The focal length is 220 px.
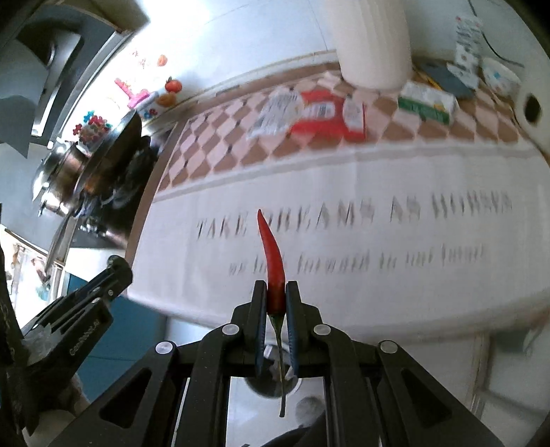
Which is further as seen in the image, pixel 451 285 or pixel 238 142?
pixel 238 142

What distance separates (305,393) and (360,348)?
0.98m

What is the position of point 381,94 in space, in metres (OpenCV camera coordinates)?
(0.198, -0.244, 0.315)

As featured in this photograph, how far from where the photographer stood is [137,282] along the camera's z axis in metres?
0.33

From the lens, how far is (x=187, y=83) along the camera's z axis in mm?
489

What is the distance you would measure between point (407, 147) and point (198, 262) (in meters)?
0.34

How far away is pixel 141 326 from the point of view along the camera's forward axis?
979mm

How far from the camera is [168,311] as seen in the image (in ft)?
0.93

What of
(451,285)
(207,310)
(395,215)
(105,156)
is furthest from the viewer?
(105,156)

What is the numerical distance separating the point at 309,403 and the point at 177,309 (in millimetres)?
839

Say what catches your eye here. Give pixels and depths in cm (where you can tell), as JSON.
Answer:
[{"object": "red chili pepper", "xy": [272, 260], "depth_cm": 12.9}, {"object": "green box", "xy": [427, 106], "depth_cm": 24.4}, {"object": "bowl", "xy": [499, 76]}]

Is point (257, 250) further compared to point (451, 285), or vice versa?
point (257, 250)

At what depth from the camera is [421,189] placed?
21.6 cm

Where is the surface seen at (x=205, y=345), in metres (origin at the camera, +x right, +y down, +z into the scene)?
(-0.023, 0.041, 0.061)

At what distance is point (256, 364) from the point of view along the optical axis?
60 millimetres

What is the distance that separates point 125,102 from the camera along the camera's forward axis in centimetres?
52.1

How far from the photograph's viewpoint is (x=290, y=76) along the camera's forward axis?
1.427 feet

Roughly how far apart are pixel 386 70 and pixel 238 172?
0.33m
